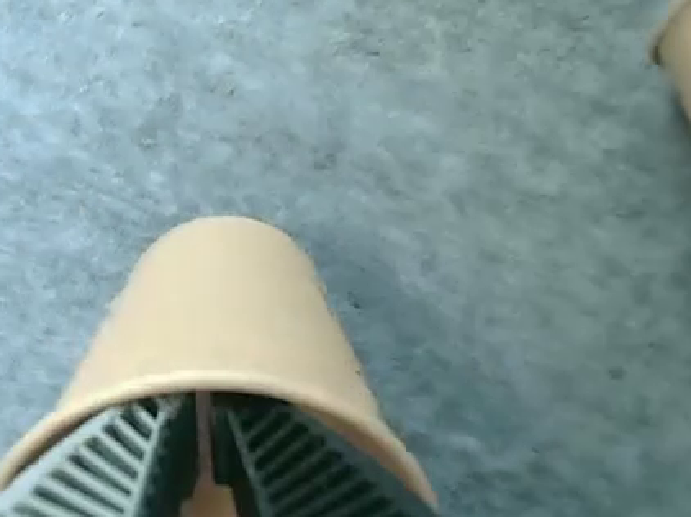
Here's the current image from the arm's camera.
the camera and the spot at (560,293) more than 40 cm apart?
no
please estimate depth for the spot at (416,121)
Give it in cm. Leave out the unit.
22.8
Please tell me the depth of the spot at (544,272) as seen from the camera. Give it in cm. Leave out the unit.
22.1
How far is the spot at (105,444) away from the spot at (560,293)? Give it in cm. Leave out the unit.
15.3
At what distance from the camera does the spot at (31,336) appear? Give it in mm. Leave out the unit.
203
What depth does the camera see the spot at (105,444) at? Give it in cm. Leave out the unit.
10.0
